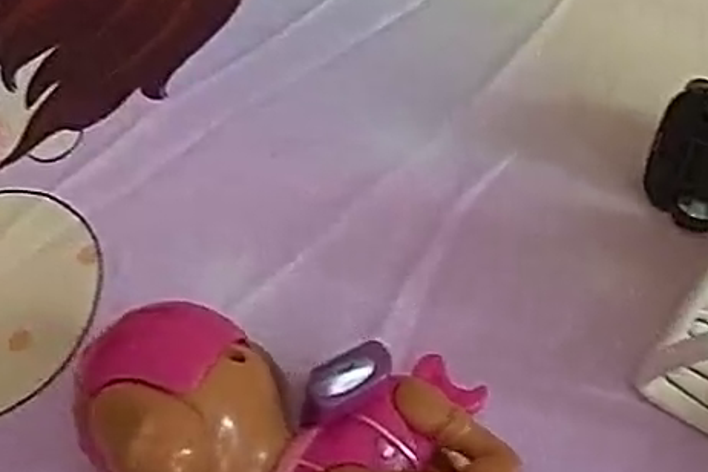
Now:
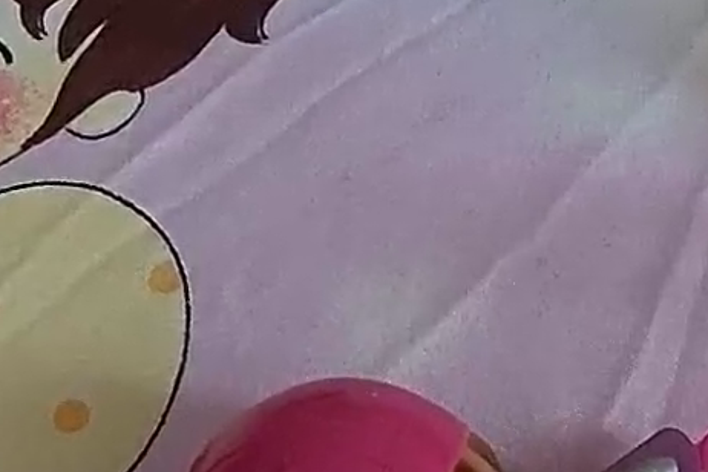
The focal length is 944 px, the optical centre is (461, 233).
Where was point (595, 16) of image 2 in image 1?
[402, 81]
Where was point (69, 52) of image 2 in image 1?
[33, 102]
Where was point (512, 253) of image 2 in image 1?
[315, 244]
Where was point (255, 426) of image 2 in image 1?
[117, 326]
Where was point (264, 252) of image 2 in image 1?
[152, 239]
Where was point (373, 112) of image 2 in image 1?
[234, 148]
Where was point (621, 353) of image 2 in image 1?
[380, 310]
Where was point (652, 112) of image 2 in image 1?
[430, 150]
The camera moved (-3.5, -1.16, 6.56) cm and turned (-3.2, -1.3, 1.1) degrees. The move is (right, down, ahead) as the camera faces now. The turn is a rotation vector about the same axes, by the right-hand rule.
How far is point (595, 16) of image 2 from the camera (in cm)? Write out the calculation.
Match in image 1: (402, 81)
Lens distortion: small
Without the rotation = (402, 81) rotated by (3.2, 1.3, -1.1) degrees = (420, 28)
Parallax in x = 420 − 595 = -175 px
Pixels from centre = 420 − 461 = -41 px
Depth = (focal length × move right − pixels from centre × move ahead) / parallax = (944 × (-3.5) − (-41) × 6.56) / (-175) = (-3304 − (-268.96)) / (-175) = -3035.04 / (-175) = 17.3 cm
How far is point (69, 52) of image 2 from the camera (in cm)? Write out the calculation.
Match in image 1: (33, 102)
Lens distortion: too large to triangulate
Estimated depth ≈ 15.8 cm
